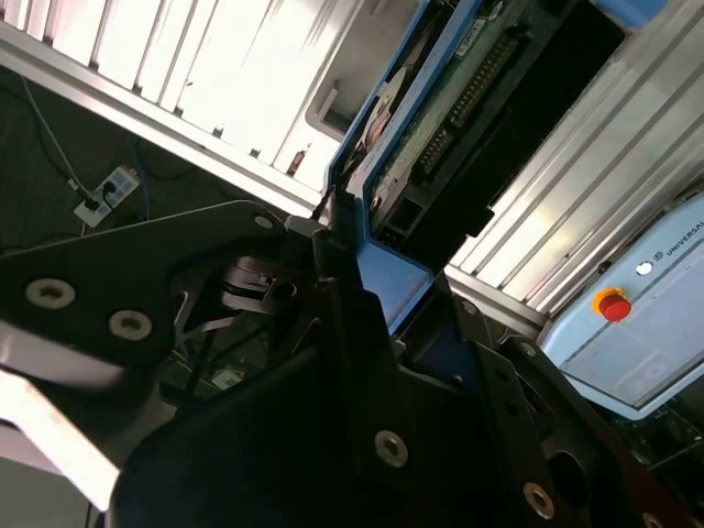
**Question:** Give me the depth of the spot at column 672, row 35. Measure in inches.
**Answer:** Roughly 15.1 in.

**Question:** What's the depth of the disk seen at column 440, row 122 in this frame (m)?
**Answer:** Roughly 0.123 m.

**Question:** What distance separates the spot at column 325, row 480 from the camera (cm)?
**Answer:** Roughly 6.4 cm.

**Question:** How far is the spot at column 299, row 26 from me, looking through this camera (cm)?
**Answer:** Roughly 37.8 cm.

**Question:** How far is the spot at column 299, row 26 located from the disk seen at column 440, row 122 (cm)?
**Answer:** Roughly 31.1 cm.

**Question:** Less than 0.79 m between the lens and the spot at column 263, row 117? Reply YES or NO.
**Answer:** YES.

